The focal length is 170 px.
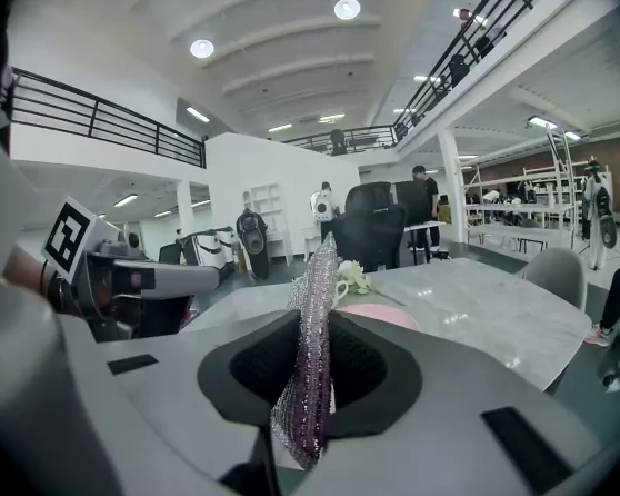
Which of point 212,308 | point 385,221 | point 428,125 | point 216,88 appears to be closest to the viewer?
point 212,308

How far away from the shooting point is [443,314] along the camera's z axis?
38.2 centimetres

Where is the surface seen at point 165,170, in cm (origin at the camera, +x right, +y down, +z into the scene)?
(-311.1, -155.4, 272.6)

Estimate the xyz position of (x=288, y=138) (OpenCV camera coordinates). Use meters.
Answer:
(-0.717, -3.496, 4.743)

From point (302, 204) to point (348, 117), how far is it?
3.520m

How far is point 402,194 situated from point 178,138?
16.316ft

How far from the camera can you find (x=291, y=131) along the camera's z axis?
4.693 meters

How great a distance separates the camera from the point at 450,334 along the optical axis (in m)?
0.311

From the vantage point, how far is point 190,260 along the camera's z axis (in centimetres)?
314.1

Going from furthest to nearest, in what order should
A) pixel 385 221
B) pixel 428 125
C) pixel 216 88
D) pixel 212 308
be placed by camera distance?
1. pixel 216 88
2. pixel 428 125
3. pixel 385 221
4. pixel 212 308

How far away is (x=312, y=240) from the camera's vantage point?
3900mm

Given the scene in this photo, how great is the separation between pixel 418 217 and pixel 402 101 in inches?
182.34

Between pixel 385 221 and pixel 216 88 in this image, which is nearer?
pixel 385 221

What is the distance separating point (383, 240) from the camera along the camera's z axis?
1043 millimetres

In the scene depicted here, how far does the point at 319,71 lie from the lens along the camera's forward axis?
322.5 cm

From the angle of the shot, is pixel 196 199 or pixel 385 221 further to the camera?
pixel 196 199

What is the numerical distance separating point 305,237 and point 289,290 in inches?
120.94

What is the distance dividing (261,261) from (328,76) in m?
5.277

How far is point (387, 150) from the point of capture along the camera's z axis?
14.528 feet

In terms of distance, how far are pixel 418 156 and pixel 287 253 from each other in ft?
15.598

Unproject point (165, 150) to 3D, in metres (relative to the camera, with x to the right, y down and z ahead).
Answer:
(-3.312, -2.094, 2.751)

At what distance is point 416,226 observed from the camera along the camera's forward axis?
5.198ft
